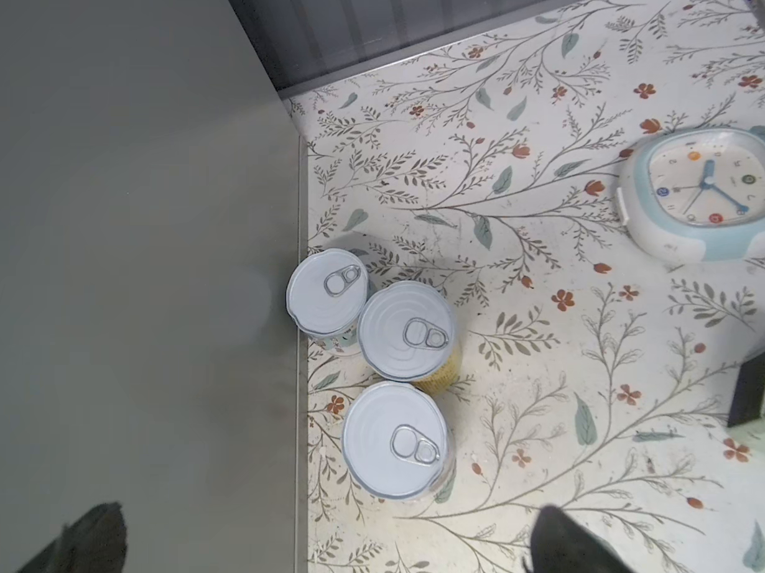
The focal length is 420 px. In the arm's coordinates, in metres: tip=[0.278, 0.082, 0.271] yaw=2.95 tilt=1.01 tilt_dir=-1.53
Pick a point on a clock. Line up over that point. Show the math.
Clock: pixel (706, 192)
Spot straight below the gripper: (445, 530)
Error right in the image: about 0.225 m
Error up in the image: about 0.206 m
Image right, in the arm's axes = (cos(yaw), sin(yaw)) = (cos(2.95), sin(2.95)) = (-0.982, 0.190)
Image up, in the arm's axes = (-sin(yaw), cos(yaw)) = (-0.190, -0.982)
Move = error right * image right + error up * image up = 0.225 * (-0.982, 0.190) + 0.206 * (-0.190, -0.982) = (-0.260, -0.160) m
Target = tip + move = (0.278, 0.082) + (-0.260, -0.160) = (0.018, -0.078) m
Length of the move = sqrt((-0.260)^2 + (-0.160)^2) = 0.305 m
Lined up already (within 0.02 m)? 0.305 >= 0.02, so no
